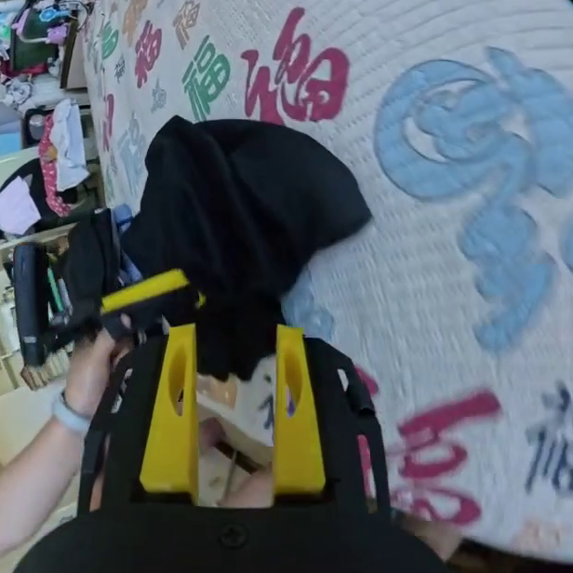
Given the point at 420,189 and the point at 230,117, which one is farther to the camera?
the point at 230,117

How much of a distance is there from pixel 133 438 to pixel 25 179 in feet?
5.603

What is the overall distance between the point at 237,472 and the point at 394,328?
1.596 m

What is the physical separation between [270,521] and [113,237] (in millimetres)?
490

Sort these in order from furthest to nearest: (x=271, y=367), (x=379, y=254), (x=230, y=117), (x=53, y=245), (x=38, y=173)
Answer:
(x=53, y=245) > (x=38, y=173) > (x=271, y=367) > (x=230, y=117) > (x=379, y=254)

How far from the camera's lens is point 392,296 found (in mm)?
157

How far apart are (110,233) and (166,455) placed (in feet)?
1.475

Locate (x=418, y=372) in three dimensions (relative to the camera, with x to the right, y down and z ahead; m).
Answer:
(0.086, 0.051, 0.151)

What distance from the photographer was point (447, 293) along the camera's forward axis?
5.20 inches

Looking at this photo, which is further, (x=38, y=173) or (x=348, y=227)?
(x=38, y=173)

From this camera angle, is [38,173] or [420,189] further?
[38,173]

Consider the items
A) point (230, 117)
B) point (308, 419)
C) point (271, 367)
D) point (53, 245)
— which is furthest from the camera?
point (53, 245)

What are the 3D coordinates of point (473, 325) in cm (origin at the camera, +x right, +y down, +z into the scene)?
(10.3, 1.6, 12.4)

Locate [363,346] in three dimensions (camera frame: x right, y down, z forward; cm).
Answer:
(5.5, 4.0, 17.9)

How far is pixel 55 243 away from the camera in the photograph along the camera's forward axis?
1440mm

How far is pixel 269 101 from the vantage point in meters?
0.181

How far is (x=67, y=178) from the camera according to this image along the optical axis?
78.8 cm

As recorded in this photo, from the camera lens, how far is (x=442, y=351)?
139 mm

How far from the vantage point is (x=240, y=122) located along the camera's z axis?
7.22 inches

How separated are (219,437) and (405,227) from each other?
1.816 meters

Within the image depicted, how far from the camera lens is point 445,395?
0.140m

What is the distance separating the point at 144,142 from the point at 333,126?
0.341m

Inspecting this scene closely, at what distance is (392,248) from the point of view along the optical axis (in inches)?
5.92
